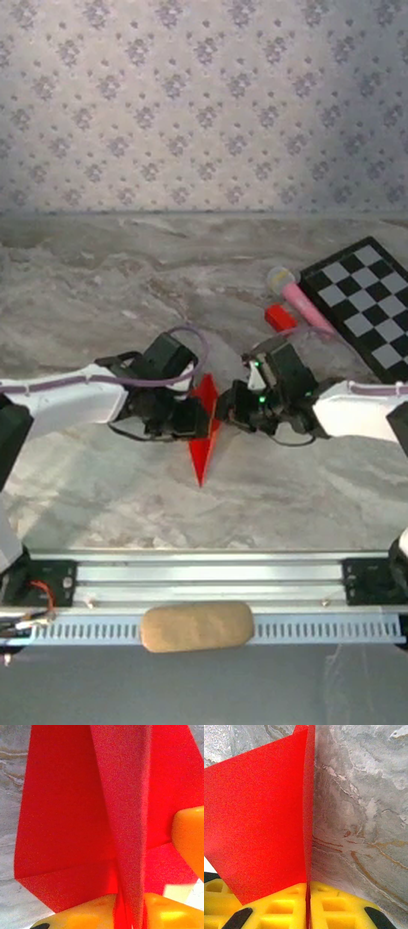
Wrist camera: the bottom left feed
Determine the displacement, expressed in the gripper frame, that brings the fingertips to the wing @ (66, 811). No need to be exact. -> Left 26 mm, then up 45 mm, then forward 5 mm.
